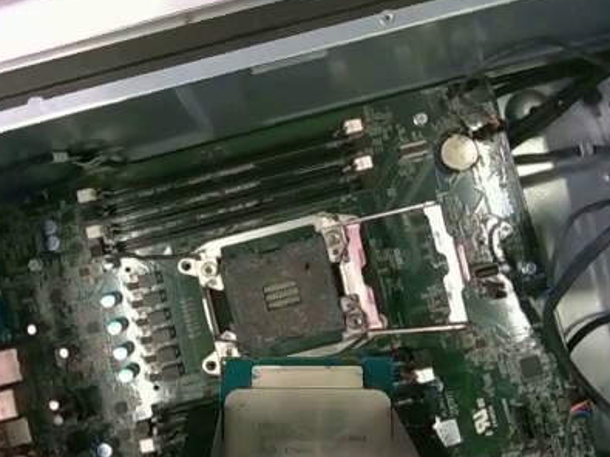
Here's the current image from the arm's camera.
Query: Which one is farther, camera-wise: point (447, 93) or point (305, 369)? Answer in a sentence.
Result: Point (447, 93) sits farther back.
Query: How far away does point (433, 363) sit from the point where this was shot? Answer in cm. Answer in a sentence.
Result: I'd say 34.0 cm.
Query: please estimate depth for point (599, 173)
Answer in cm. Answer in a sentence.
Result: I'd say 35.9 cm.
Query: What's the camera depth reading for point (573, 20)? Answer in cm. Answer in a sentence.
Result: Point (573, 20) sits about 28.9 cm away.
